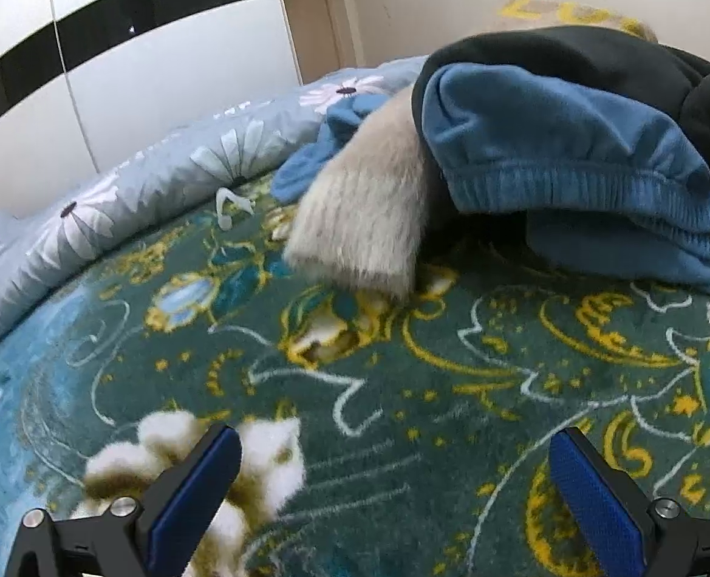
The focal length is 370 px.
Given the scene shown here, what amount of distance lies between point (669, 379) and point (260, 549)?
180 millimetres

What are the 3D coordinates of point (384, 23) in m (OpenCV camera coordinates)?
(0.155, -1.848, 2.140)

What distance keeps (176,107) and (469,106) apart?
1.567 metres

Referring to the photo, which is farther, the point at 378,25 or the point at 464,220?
the point at 378,25

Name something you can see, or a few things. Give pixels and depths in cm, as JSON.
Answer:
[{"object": "blue fleece garment", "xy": [568, 152], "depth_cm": 13.9}, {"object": "light blue daisy duvet", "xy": [82, 212], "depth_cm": 39.7}, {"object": "green floral blanket", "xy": [385, 376], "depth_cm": 16.3}]

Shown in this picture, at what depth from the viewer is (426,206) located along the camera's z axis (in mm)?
192

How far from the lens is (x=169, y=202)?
0.426 m

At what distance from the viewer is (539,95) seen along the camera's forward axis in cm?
12.8

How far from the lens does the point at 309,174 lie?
35.4 cm

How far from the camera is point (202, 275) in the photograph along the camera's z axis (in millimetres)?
293

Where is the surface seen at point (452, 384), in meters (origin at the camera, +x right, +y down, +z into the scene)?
(0.040, 0.040, 0.150)

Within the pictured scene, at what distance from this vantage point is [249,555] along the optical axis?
0.108 metres

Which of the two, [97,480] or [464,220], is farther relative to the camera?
[464,220]

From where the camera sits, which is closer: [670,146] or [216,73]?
[670,146]

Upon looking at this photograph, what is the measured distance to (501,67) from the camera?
13.3 cm

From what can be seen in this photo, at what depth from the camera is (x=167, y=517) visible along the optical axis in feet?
0.208

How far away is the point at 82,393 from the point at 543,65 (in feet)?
1.145

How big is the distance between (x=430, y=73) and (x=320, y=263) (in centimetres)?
11.6
